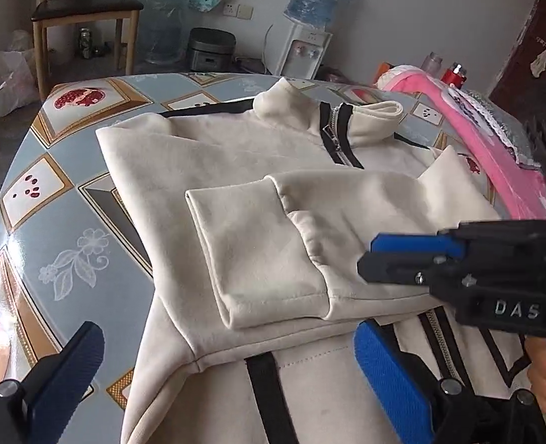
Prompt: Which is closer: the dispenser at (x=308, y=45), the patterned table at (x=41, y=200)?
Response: The patterned table

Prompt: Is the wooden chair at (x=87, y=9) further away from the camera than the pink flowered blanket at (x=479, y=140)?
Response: Yes

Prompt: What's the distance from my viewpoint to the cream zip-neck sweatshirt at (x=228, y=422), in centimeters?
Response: 14.3 cm

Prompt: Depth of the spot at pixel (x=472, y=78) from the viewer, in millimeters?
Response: 2212 mm

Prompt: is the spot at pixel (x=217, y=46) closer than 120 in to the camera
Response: Yes

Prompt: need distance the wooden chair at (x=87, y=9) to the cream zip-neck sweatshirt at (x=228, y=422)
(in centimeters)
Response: 117.3 cm

